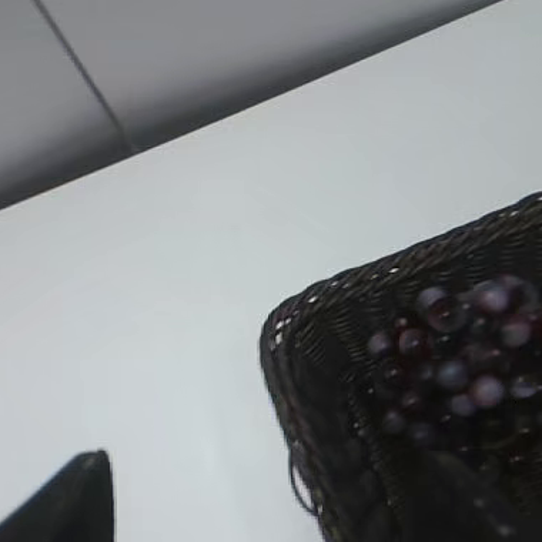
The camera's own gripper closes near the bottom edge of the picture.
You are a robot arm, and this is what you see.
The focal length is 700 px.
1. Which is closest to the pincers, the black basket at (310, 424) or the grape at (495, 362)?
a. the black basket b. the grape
a. the black basket
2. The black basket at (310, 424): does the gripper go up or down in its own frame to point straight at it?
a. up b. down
b. down
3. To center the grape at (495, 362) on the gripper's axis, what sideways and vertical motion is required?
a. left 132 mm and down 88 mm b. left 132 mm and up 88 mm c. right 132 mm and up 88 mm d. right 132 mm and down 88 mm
d. right 132 mm and down 88 mm
